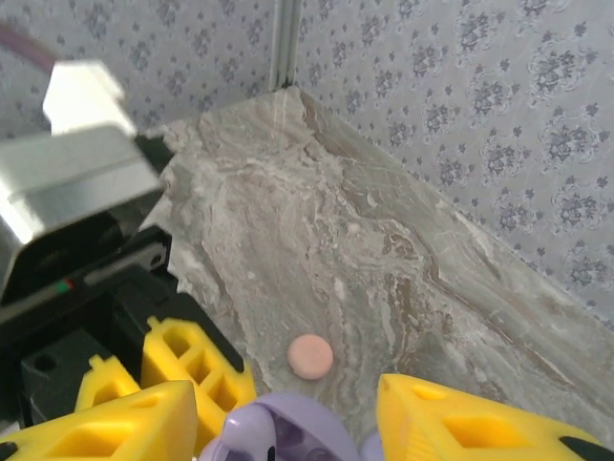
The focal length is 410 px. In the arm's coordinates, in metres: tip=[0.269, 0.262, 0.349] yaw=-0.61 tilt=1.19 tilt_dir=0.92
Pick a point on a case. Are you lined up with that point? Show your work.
Case: pixel (307, 457)
Spot straight below the gripper: (272, 450)
Offset right in the picture ≈ 0.012 m
Offset up in the picture ≈ 0.001 m
Picture right, in the arm's axes = (cos(yaw), sin(yaw)) = (cos(-0.61), sin(-0.61)) = (0.820, -0.573)
Picture up, in the arm's axes = (-sin(yaw), cos(yaw)) = (0.573, 0.820)
Move = offset right × picture right + offset up × picture up = 0.012 × (0.820, -0.573) + 0.001 × (0.573, 0.820) = (0.010, -0.006) m
Goal = tip + move = (0.269, 0.262) + (0.010, -0.006) = (0.279, 0.256) m
Distance to move = √(0.010² + (-0.006)²) = 0.012 m
Lined up (within 0.02 m)? 0.012 < 0.02, so yes
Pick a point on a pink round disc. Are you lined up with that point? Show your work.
Pink round disc: pixel (311, 356)
Spot straight below the gripper: (272, 450)
Offset right in the picture ≈ 0.063 m
Offset up in the picture ≈ 0.172 m
Picture right, in the arm's axes = (cos(yaw), sin(yaw)) = (cos(-0.61), sin(-0.61)) = (0.820, -0.573)
Picture up, in the arm's axes = (-sin(yaw), cos(yaw)) = (0.573, 0.820)
Move = offset right × picture right + offset up × picture up = 0.063 × (0.820, -0.573) + 0.172 × (0.573, 0.820) = (0.150, 0.105) m
Goal = tip + move = (0.269, 0.262) + (0.150, 0.105) = (0.419, 0.367) m
Distance to move = √(0.150² + 0.105²) = 0.183 m
Lined up (within 0.02 m)? 0.183 ≥ 0.02, so no
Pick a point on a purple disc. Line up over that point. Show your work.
Purple disc: pixel (374, 458)
Spot straight below the gripper: (272, 450)
Offset right in the picture ≈ 0.117 m
Offset up in the picture ≈ 0.072 m
Picture right, in the arm's axes = (cos(yaw), sin(yaw)) = (cos(-0.61), sin(-0.61)) = (0.820, -0.573)
Picture up, in the arm's axes = (-sin(yaw), cos(yaw)) = (0.573, 0.820)
Move = offset right × picture right + offset up × picture up = 0.117 × (0.820, -0.573) + 0.072 × (0.573, 0.820) = (0.137, -0.008) m
Goal = tip + move = (0.269, 0.262) + (0.137, -0.008) = (0.406, 0.254) m
Distance to move = √(0.137² + (-0.008)²) = 0.137 m
Already lined up (within 0.02 m)? 0.137 ≥ 0.02, so no
